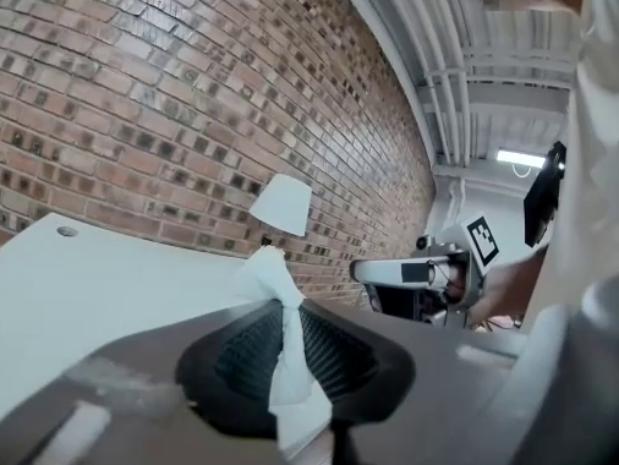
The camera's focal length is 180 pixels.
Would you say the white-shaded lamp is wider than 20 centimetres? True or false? false
